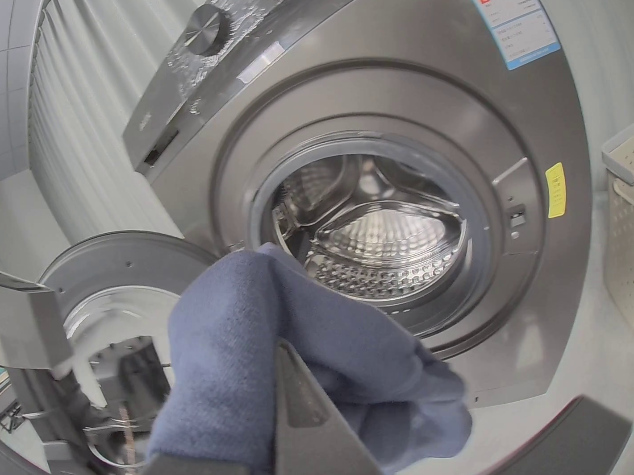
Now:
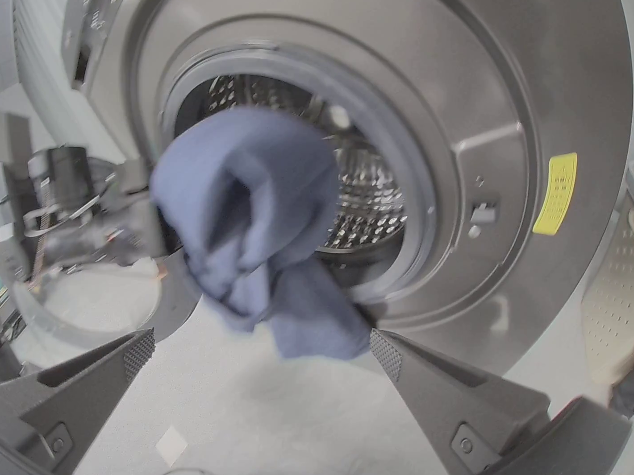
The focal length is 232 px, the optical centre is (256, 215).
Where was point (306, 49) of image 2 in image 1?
[398, 137]
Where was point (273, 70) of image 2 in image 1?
[376, 151]
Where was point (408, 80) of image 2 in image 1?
[462, 149]
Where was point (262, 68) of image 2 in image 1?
[368, 150]
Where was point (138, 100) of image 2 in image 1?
[223, 181]
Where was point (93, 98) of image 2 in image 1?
[161, 179]
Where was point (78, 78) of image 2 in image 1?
[148, 160]
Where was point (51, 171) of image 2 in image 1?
moved
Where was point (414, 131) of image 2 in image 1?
[469, 179]
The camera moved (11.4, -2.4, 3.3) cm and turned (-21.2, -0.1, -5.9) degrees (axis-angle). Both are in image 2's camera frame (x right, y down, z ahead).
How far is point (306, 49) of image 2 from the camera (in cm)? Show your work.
In image 1: (398, 137)
Lens distortion: too large to triangulate
Depth ≈ 12.0 cm
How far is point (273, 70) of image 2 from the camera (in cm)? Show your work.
In image 1: (376, 151)
Lens distortion: too large to triangulate
Depth ≈ 13.7 cm
